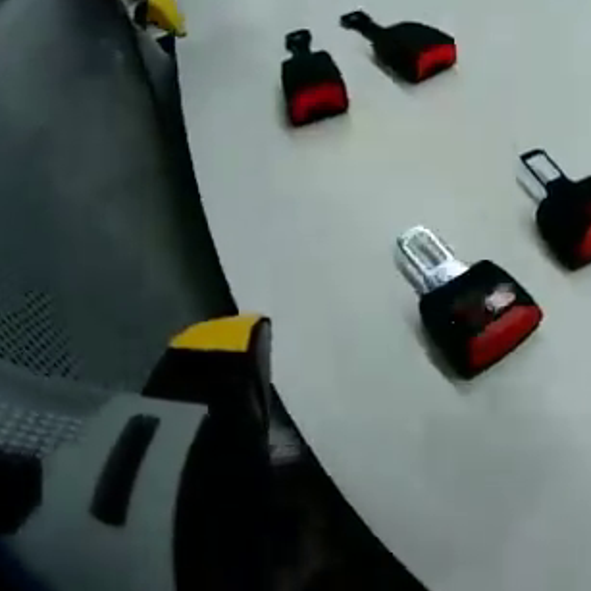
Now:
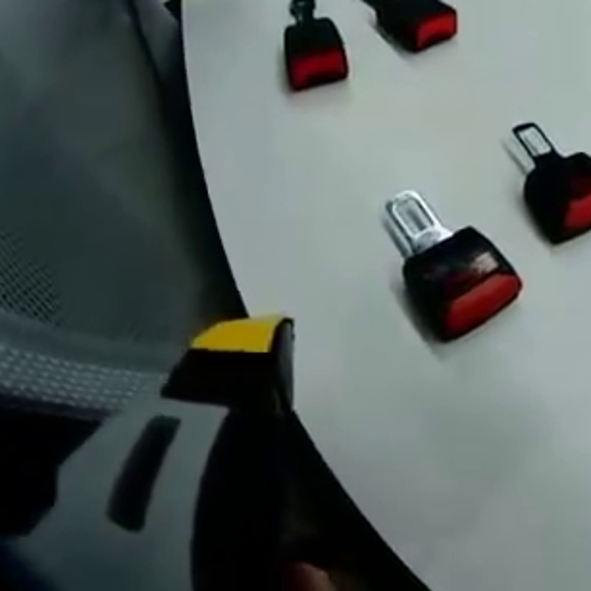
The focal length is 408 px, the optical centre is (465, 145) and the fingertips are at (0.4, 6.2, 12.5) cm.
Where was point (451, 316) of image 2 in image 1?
[472, 352]
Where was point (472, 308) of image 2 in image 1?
[493, 343]
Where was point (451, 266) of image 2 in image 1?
[469, 301]
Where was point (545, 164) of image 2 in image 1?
[556, 190]
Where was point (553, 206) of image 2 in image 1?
[567, 233]
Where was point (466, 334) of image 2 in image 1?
[489, 368]
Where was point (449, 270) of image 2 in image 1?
[467, 305]
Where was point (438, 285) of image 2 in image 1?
[457, 321]
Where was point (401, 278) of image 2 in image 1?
[418, 316]
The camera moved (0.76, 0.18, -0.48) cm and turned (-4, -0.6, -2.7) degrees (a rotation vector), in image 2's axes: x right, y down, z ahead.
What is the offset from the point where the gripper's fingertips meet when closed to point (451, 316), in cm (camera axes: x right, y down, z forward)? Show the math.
Same point in image 1: (472, 352)
Lens distortion: noticeable, but triangulation still works here
Corrected for the turn = (472, 352) rotated by (4, 0.6, 2.7) degrees = (467, 318)
Shift in x = 467 − 451 = 16 px
Pixels from centre = 467 − 465 = 2 px
Depth = (focal length × move right − pixels from centre × move ahead) / shift = (408 × 0.76 − 2 × (-0.48)) / 16 = (310.08 − (-0.96)) / 16 = 311.04 / 16 = 19.4 cm
Right of the camera ≈ -0.7 cm
Down from the camera ≈ 8.7 cm
Offset = (right, down, depth) − fingertips = (-0.7, 8.7, 19.4) − (0.4, 6.2, 12.5) = (-1.1, 2.5, 6.9) cm
Is that point where the fingertips would close? no
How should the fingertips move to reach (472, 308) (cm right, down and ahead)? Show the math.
Same point in image 1: (493, 343)
Lens distortion: noticeable, but triangulation still works here
Corrected for the turn = (493, 343) rotated by (4, 0.6, 2.7) degrees = (488, 310)
Shift in x = 488 − 472 = 16 px
Pixels from centre = 488 − 465 = 23 px
Depth = (focal length × move right − pixels from centre × move ahead) / shift = (408 × 0.76 − 23 × (-0.48)) / 16 = (310.08 − (-11.04)) / 16 = 321.12 / 16 = 20.1 cm
Right of the camera ≈ 0.4 cm
Down from the camera ≈ 8.5 cm
Offset = (right, down, depth) − fingertips = (0.4, 8.5, 20.1) − (0.4, 6.2, 12.5) = (0.0, 2.3, 7.6) cm
Is that point where the fingertips would close? no
